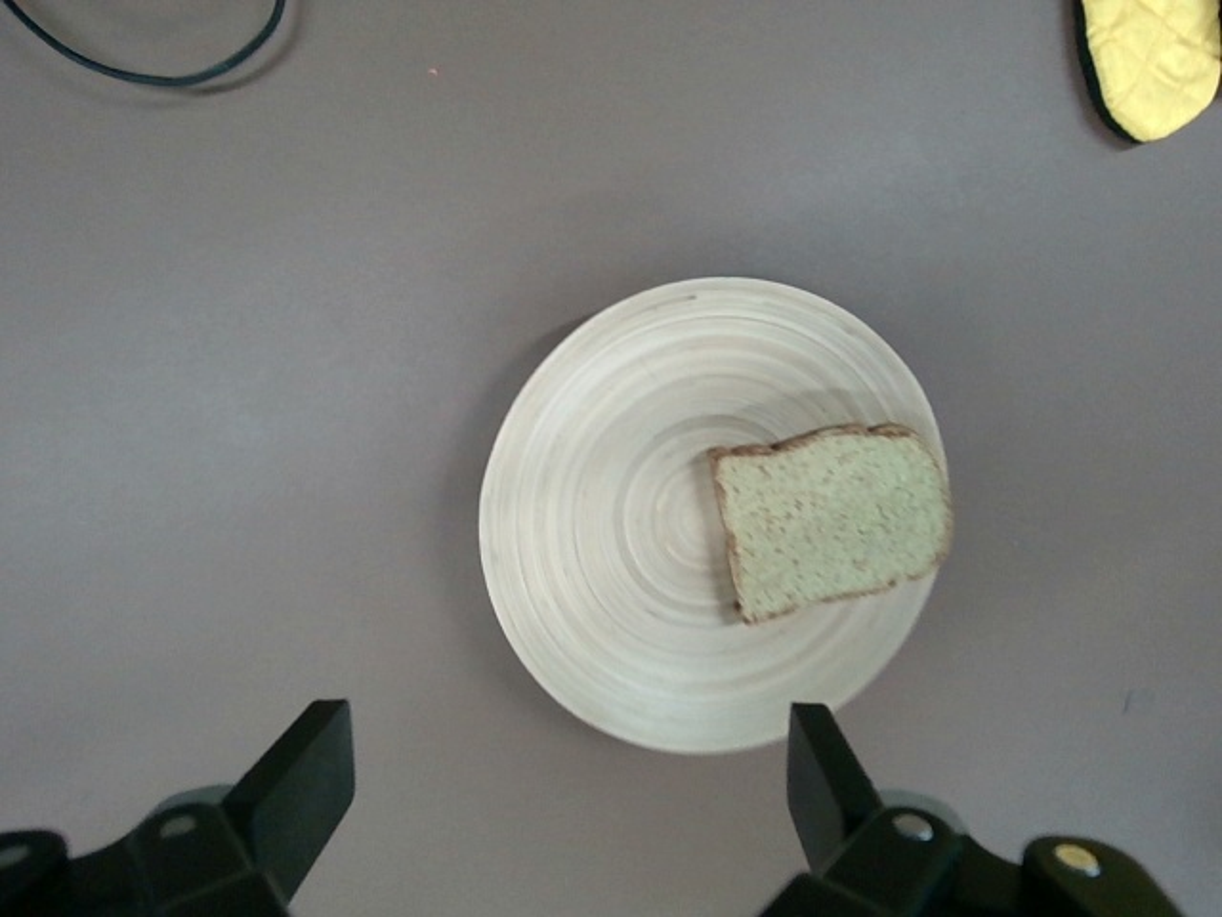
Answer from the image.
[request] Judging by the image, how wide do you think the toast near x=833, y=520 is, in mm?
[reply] about 143 mm
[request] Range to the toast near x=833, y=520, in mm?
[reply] about 474 mm
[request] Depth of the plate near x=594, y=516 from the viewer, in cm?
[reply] about 46.8 cm
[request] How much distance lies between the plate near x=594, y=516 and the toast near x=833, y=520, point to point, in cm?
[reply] about 15.3 cm
